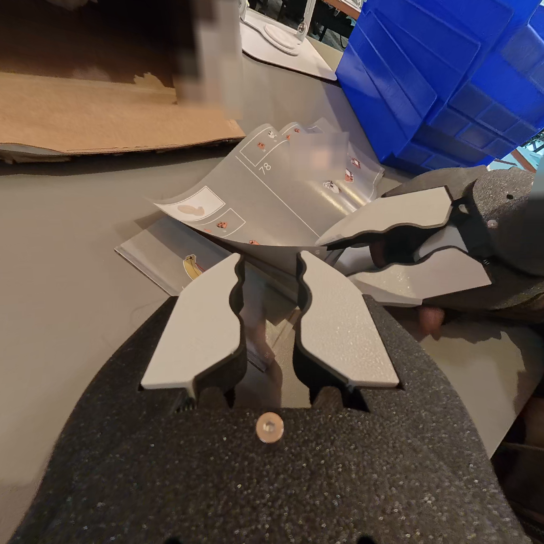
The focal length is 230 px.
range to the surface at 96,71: 206 millimeters
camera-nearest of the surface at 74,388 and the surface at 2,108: The surface at 74,388
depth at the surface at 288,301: 182 millimeters
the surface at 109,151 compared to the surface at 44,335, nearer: The surface at 44,335
